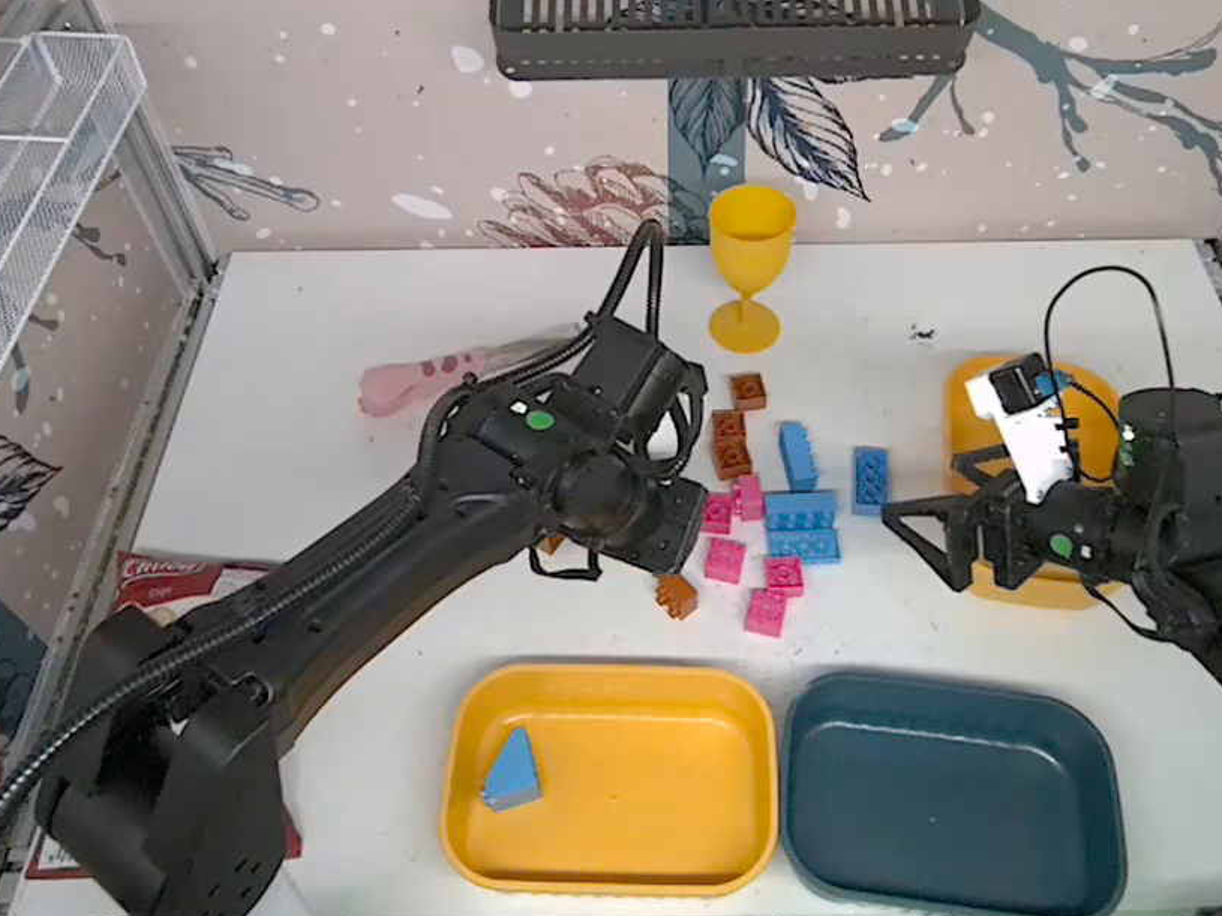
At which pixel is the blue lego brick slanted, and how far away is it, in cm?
(513, 780), 84.4 cm
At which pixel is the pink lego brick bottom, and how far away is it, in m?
(763, 615), 0.943 m
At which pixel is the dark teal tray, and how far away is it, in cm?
(924, 798), 84.6 cm
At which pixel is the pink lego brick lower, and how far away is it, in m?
(724, 559), 0.976 m
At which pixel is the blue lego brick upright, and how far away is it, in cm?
(799, 452), 105.6 cm
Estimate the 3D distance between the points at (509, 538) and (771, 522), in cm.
46.9
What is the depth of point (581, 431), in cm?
60.7
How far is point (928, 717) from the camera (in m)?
0.887
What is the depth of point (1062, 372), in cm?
70.8
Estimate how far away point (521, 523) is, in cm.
57.5
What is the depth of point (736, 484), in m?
1.023
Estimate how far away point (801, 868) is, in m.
0.762
